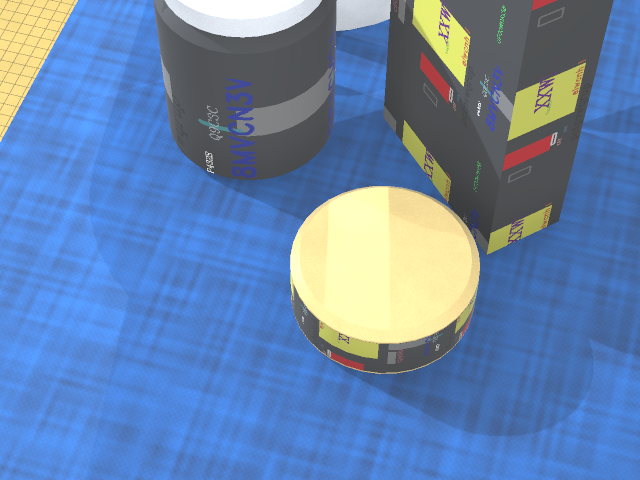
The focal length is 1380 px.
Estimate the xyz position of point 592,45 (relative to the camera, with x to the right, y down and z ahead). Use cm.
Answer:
(11.1, -8.0, 56.6)

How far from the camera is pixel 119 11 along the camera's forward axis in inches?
29.58

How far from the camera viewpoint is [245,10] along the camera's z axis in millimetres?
592

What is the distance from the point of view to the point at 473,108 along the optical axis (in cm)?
60.7

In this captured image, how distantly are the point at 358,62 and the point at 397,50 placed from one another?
0.249ft

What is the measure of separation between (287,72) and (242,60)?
0.079 feet

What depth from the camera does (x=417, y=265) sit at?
61.4 cm

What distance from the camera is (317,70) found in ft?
2.089

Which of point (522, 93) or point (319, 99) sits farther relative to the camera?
point (319, 99)

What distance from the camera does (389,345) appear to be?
59.7cm

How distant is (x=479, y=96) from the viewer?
59.6cm

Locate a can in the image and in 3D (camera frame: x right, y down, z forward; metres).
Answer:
(384, 279), at (0.028, 0.017, 0.609)

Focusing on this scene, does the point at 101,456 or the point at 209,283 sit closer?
the point at 101,456

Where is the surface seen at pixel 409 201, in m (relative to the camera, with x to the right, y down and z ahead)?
(0.041, -0.018, 0.634)

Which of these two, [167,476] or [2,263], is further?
[2,263]

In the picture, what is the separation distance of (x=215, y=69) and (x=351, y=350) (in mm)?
138

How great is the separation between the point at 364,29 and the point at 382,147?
8.2 centimetres

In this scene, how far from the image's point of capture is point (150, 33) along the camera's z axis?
2.435 feet
